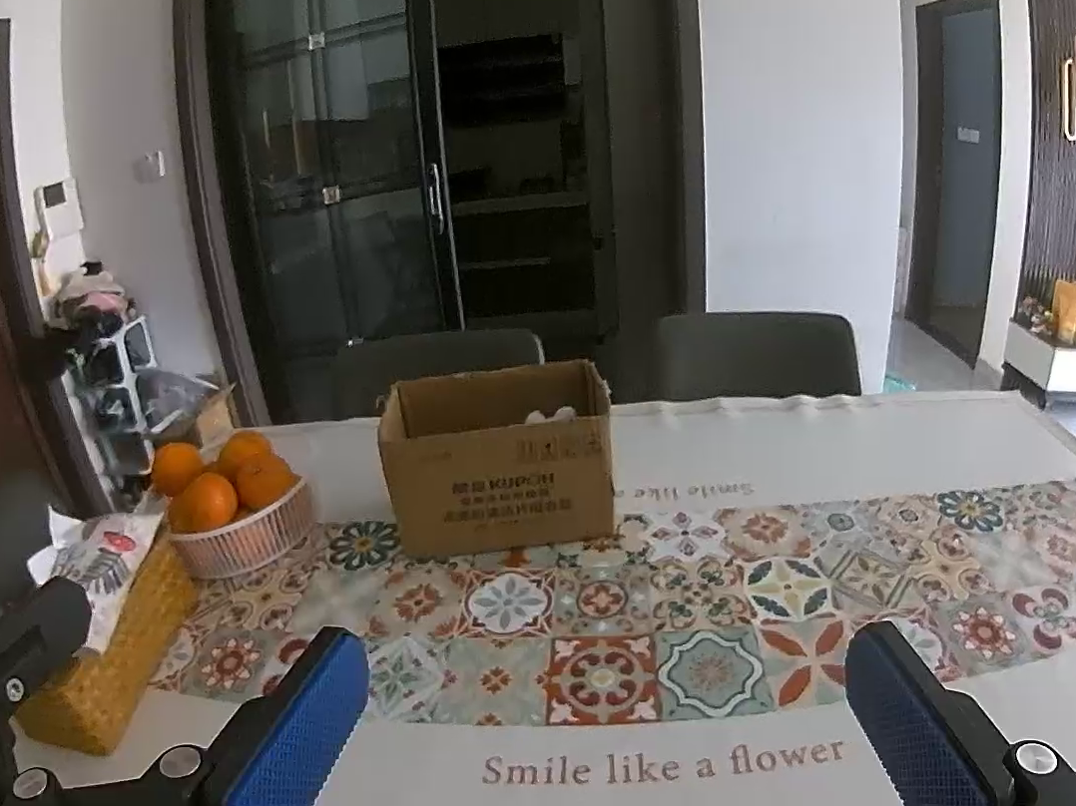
[INFO] estimated depth of the white basket at pixel (254, 542): 24.2 inches
[INFO] the brown cardboard box at pixel (475, 478) width across: 8.9 inches
[INFO] the brown cardboard box at pixel (475, 478) distance to camera: 23.7 inches
